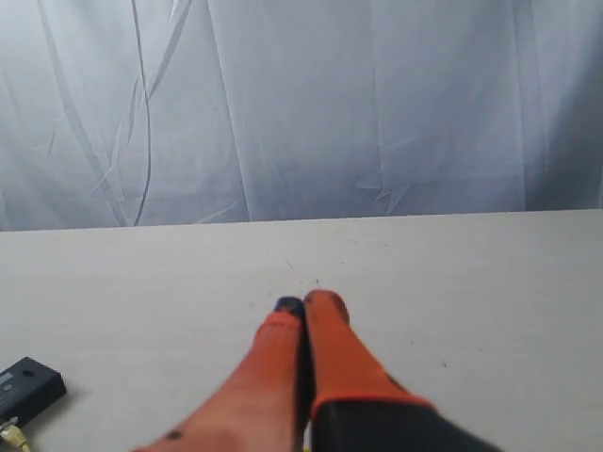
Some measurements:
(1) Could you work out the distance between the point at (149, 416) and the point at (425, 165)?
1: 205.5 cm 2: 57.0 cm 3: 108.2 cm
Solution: 2
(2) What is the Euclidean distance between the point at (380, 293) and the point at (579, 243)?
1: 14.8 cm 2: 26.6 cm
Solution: 2
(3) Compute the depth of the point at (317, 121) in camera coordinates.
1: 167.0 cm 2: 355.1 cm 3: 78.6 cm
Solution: 3
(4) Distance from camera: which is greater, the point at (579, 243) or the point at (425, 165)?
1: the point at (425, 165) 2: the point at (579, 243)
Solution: 1
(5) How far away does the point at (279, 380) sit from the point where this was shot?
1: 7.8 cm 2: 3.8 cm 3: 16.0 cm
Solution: 1
